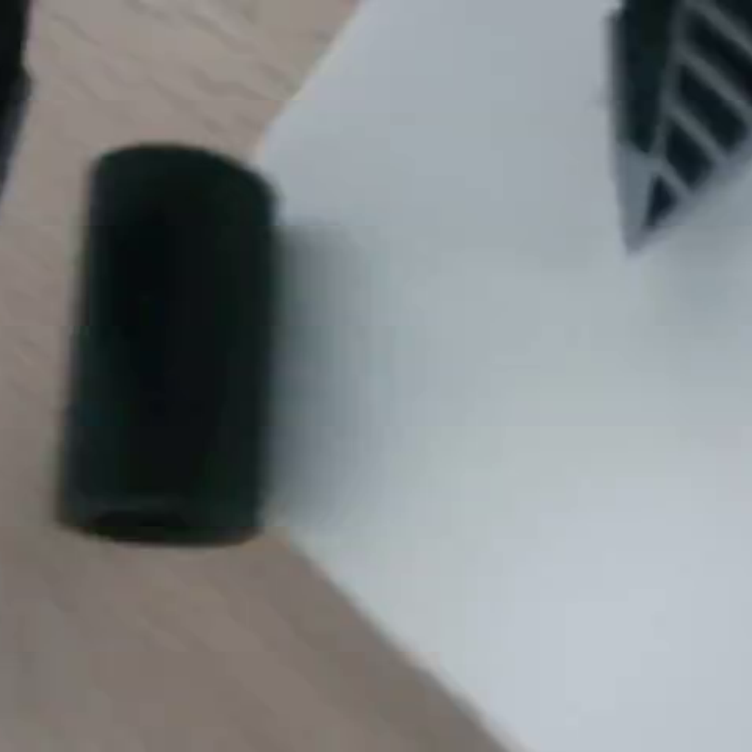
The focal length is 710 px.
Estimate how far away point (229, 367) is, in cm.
10.8
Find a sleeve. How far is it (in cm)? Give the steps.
Position in the image: (168, 343)
Endpoints: (156, 545), (184, 146)
Apparent size = √((184 - 156)² + (545 - 146)²) = 400 px
True size ≈ 6.2 cm
Depth = focal length × true size / apparent size = 710 × 6.2 / 400 = 11.0 cm
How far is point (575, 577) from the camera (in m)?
0.110
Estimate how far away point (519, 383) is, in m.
0.115
